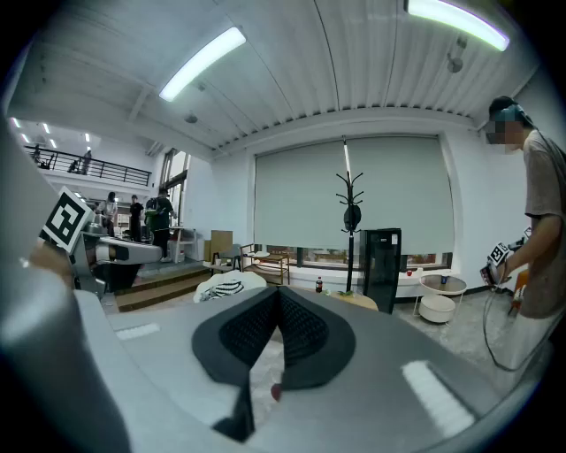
Am I right that the spot at (185, 271) is closer to the camera than the spot at (199, 172), or not? Reply YES or NO.
YES
is the spot at (271, 174) nearer to camera compared to the spot at (374, 159)
Reply YES or NO.
NO
How far into the scene is the spot at (350, 258), counting from the camera?
1.33 m
From where this photo was taken, how far away is the spot at (201, 139)?
2.19 m
For this image, determine the depth of the spot at (279, 96).
1.43 m
Checking: how far is the spot at (199, 172) from the spot at (350, 258)?
3.57 m
Please compute the straight-line distance between the spot at (201, 139) and the spot at (374, 159).
3.08 m
